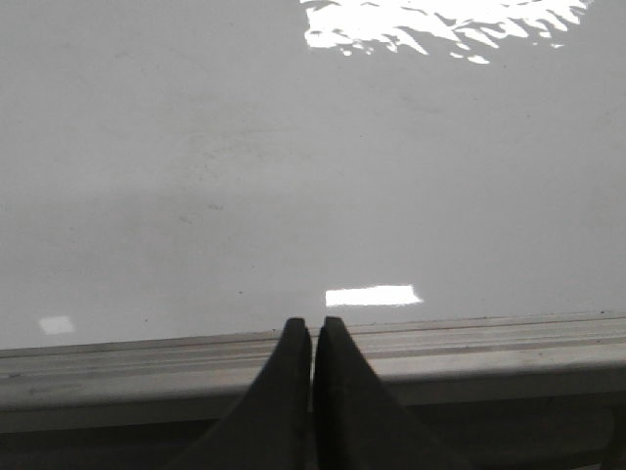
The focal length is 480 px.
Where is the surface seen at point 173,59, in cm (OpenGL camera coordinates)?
(-5.3, 5.9, -18.5)

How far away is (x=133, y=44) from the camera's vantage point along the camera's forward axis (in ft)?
0.61

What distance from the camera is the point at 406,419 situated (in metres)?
0.07

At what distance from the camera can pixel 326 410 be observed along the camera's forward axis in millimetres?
87

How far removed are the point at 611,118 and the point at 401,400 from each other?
133 millimetres

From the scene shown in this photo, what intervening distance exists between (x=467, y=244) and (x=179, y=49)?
0.13 metres

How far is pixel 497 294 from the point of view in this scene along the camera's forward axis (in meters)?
0.18

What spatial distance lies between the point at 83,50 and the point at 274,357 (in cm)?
15.1

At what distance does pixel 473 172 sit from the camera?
183 millimetres

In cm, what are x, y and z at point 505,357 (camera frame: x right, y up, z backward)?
(6.9, -5.2, -17.6)

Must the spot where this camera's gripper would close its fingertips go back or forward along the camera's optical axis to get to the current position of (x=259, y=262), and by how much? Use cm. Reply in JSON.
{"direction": "forward", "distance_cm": 6.3}

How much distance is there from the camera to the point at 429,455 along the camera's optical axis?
6.5 centimetres

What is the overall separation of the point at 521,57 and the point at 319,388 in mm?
154

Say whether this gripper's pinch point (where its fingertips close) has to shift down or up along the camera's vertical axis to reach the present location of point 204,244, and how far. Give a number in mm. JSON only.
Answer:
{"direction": "up", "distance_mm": 22}

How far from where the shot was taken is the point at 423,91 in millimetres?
186

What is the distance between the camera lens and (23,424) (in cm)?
16.5

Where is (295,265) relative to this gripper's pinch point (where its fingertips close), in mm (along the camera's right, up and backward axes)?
(-6, 14, -63)

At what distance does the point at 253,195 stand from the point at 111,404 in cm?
8.7

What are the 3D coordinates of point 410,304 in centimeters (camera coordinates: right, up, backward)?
(3.6, -3.3, -17.9)

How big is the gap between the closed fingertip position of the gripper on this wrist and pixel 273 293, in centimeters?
6.4

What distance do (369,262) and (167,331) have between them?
0.08 m

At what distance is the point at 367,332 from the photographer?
0.18 metres
